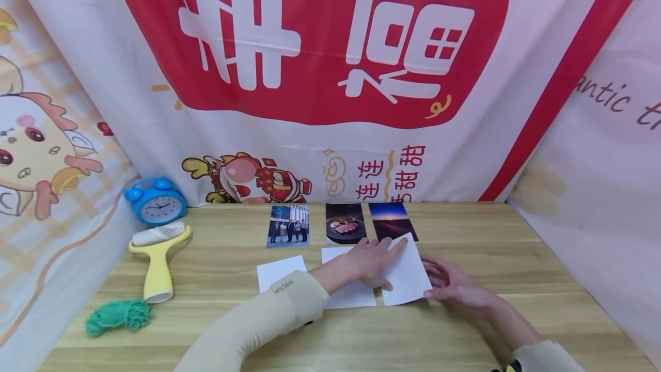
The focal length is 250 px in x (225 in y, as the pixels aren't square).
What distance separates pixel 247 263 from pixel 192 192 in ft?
0.92

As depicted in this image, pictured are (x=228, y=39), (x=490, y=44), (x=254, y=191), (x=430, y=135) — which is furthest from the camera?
(x=254, y=191)

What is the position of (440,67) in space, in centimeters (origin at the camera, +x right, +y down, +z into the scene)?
(20.8, -26.1, 49.3)

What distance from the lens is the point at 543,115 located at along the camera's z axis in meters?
0.56

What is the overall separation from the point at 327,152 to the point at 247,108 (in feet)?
0.68

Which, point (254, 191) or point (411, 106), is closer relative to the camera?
point (411, 106)

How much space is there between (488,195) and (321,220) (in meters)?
0.51

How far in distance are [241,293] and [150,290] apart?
16.4 cm

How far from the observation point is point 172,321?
45.6cm

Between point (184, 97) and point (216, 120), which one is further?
point (216, 120)

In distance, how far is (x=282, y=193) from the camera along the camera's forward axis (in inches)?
28.47

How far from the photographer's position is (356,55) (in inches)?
18.54

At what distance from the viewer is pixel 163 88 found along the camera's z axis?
0.51 meters

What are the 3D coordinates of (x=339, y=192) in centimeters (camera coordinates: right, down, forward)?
(1.1, 2.1, 70.2)

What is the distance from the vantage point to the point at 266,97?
501 mm

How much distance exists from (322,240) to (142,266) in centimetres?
40.1

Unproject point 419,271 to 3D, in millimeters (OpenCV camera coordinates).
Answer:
(169, 193, 502)

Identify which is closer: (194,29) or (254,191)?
(194,29)

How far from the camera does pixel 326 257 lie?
584 millimetres

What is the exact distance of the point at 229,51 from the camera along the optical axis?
436 millimetres

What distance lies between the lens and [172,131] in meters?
0.56

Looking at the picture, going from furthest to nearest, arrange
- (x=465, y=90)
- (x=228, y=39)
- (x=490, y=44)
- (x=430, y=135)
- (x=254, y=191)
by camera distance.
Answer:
(x=254, y=191) > (x=430, y=135) > (x=465, y=90) > (x=490, y=44) > (x=228, y=39)

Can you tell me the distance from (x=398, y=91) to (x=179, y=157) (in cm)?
54.1
